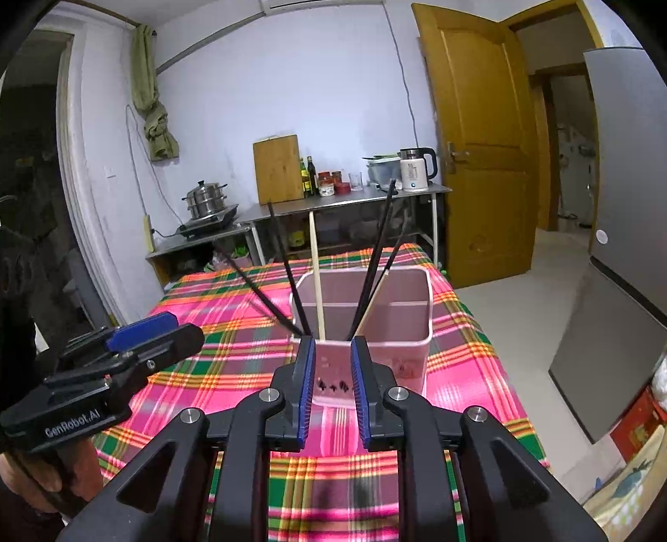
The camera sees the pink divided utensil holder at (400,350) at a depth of 22.5 cm.
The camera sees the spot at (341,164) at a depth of 162.2 cm.
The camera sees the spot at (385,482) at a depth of 18.8 cm.
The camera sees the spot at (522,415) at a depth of 20.3 cm.
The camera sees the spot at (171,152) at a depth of 144.1 cm.
